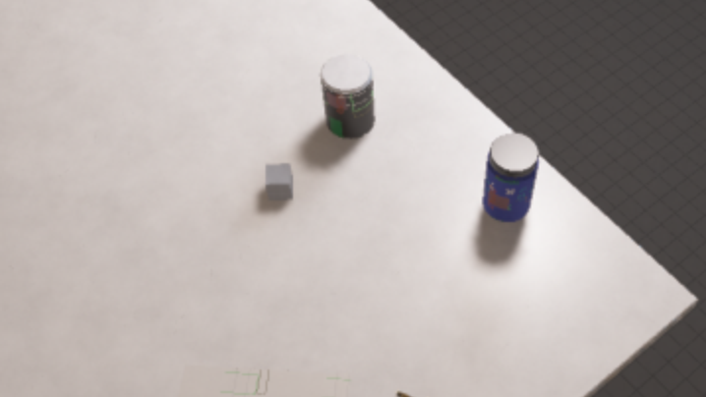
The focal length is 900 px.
How far does the block at (280,181) sit from the point at (498,162)? Answer: My estimate is 0.31 meters.
Find the depth of the can at (349,97). Answer: The can at (349,97) sits about 1.29 meters away.
How far off is the point at (402,396) from whoever took this picture? Answer: The depth is 1.12 meters.
Which is the more distant of the point at (327,126) and the point at (526,148)? Answer: Farther: the point at (327,126)
How far off is the jar at (510,177) from whoever took this picture? Answer: Roughly 1.19 meters from the viewpoint.
What's the camera depth reading for the point at (514,201)? Answer: Roughly 1.22 meters from the viewpoint.
Distance from camera to the block at (280,181): does it exceed 0.6 meters? True or false? Answer: true
camera to the point at (498,162) distance pls Answer: About 1.18 meters.
